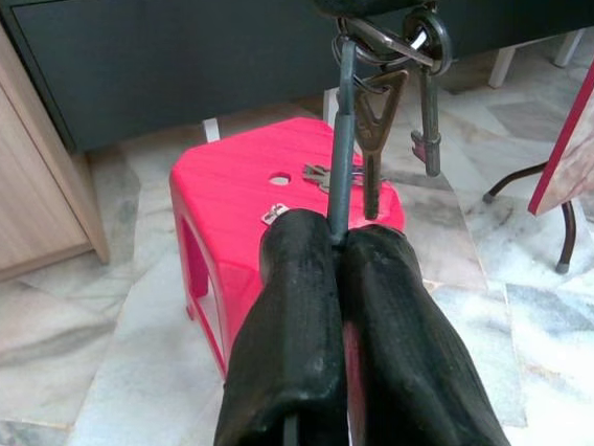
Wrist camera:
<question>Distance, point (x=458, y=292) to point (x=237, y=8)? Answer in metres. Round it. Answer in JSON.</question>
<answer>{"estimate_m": 0.84}</answer>
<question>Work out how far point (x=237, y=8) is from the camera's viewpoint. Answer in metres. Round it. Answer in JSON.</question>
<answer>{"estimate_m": 0.96}</answer>
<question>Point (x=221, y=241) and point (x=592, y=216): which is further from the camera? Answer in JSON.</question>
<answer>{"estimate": "point (x=592, y=216)"}</answer>
